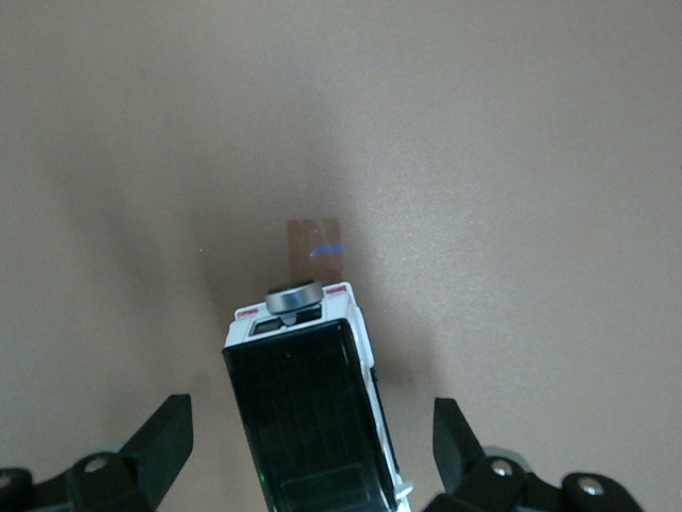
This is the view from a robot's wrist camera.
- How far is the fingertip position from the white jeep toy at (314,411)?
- 0.032 metres
